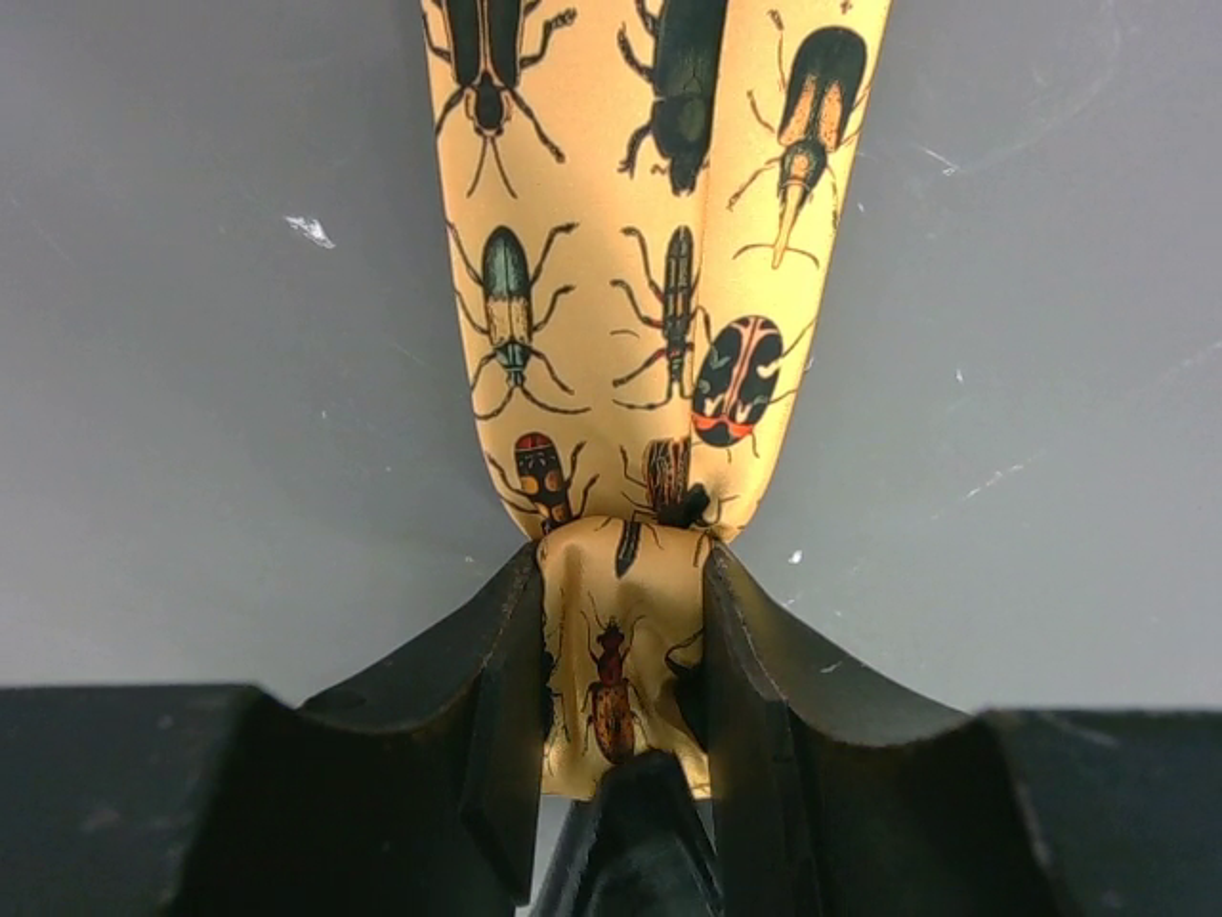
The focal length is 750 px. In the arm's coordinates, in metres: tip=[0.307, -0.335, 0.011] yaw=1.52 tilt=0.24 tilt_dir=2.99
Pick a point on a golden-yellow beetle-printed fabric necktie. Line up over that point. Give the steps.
Golden-yellow beetle-printed fabric necktie: pixel (646, 153)
Where the gripper would land: (625, 555)
Offset right in the picture: about 0.003 m
Offset up in the picture: about 0.079 m
Picture right, in the arm's axes = (cos(yaw), sin(yaw)) = (cos(1.52), sin(1.52)) = (0.051, 0.999)
Picture up, in the arm's axes = (-sin(yaw), cos(yaw)) = (-0.999, 0.051)
Move = offset right * picture right + offset up * picture up = 0.003 * (0.051, 0.999) + 0.079 * (-0.999, 0.051) = (-0.079, 0.007) m
Goal = tip + move = (0.307, -0.335) + (-0.079, 0.007) = (0.228, -0.328) m
Distance to move = sqrt((-0.079)^2 + 0.007^2) = 0.079 m
Lined up before moving (within 0.02 m)? 0.079 >= 0.02, so no
